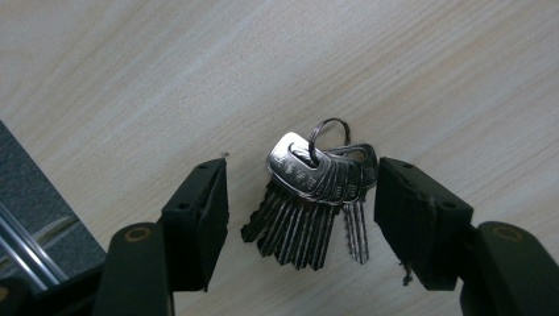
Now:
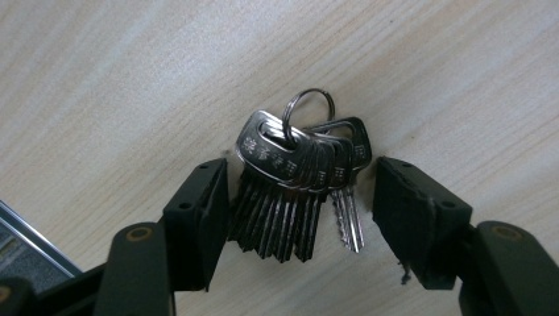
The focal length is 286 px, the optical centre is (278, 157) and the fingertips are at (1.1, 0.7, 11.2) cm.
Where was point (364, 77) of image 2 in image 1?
[375, 112]
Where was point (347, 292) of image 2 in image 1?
[353, 304]
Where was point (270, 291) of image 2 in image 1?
[284, 297]
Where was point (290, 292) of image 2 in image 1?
[302, 300]
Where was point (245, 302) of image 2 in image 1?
[260, 306]
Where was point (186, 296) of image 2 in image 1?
[205, 298]
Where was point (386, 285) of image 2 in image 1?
[389, 299]
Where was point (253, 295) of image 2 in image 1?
[268, 300]
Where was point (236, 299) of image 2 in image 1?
[252, 303]
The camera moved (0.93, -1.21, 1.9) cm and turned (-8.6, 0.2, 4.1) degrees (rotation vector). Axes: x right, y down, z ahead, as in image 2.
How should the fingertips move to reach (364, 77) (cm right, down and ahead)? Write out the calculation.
Match in image 1: (375, 112)
Lens distortion: small
With the camera's turn undone = (375, 112) rotated by (8.6, -0.2, -4.1) degrees = (372, 60)
Disparity in y = 60 - 77 = -17 px
Pixels from centre = 60 - 157 = -97 px
Depth = (focal length · move down - pixels from centre · move ahead) / disparity = (286 · (-1.21) - (-97) · 1.9) / (-17) = (-346.06 - (-184.3)) / (-17) = -161.76 / (-17) = 9.5 cm
Right of the camera = (x - centre x) · depth / focal length = (364 - 278) · 9.5 / 286 = 2.9 cm
Down from the camera = (y - centre y) · depth / focal length = (77 - 157) · 9.5 / 286 = -2.7 cm
Offset = (right, down, depth) - fingertips = (2.9, -2.7, 9.5) - (1.1, 0.7, 11.2) = (1.8, -3.4, -1.7) cm
Between the fingers? no
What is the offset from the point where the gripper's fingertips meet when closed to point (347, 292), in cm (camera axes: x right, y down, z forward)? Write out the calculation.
Match in image 1: (353, 304)
Lens distortion: small
With the camera's turn undone = (353, 304) rotated by (8.6, -0.2, -4.1) degrees = (356, 248)
Disparity in y = 248 - 292 = -44 px
Pixels from centre = 248 - 157 = 91 px
Depth = (focal length · move down - pixels from centre · move ahead) / disparity = (286 · (-1.21) - 91 · 1.9) / (-44) = (-346.06 - 172.9) / (-44) = -518.96 / (-44) = 11.8 cm
Right of the camera = (x - centre x) · depth / focal length = (347 - 278) · 11.8 / 286 = 2.8 cm
Down from the camera = (y - centre y) · depth / focal length = (292 - 157) · 11.8 / 286 = 5.6 cm
Offset = (right, down, depth) - fingertips = (2.8, 5.6, 11.8) - (1.1, 0.7, 11.2) = (1.7, 4.9, 0.6) cm
Between the fingers? no
